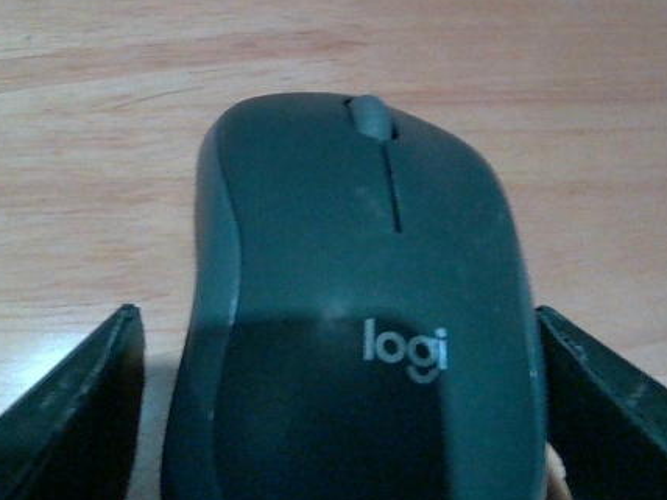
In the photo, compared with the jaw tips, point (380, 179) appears higher.
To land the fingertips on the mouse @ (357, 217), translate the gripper 4 mm to the right, 19 mm up and 4 mm forward.
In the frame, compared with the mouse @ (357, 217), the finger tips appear lower.
